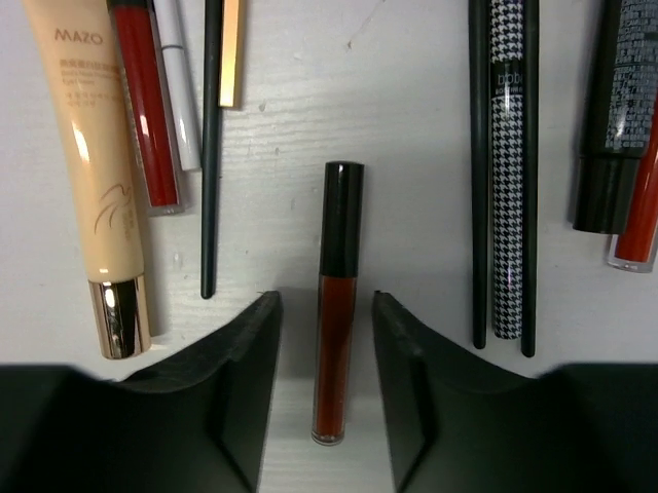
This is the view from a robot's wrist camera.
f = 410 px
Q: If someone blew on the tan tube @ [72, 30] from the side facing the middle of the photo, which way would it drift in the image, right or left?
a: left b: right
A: a: left
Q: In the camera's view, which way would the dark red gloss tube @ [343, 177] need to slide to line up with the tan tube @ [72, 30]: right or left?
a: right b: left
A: b: left
